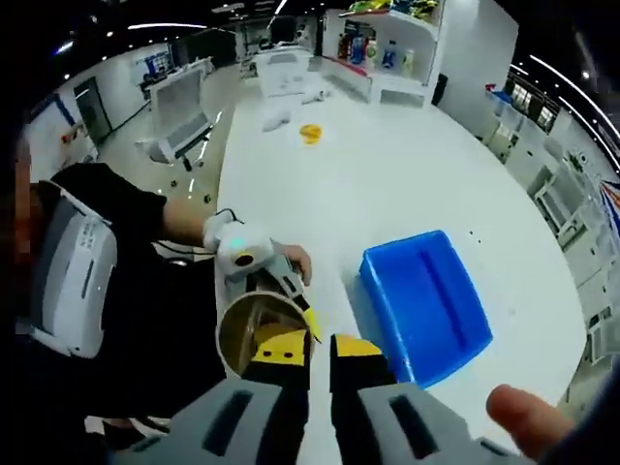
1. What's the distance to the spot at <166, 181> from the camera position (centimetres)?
156.4 cm
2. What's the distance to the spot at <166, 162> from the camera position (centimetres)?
101.1 cm
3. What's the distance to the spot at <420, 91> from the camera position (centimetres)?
81.1 cm
